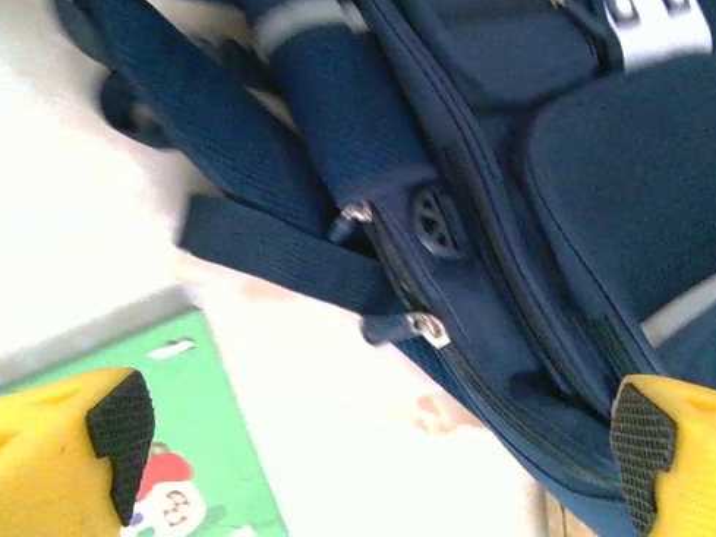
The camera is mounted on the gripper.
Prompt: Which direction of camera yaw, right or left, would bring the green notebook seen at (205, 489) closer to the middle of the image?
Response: left

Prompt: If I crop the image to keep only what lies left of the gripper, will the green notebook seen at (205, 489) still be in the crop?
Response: yes

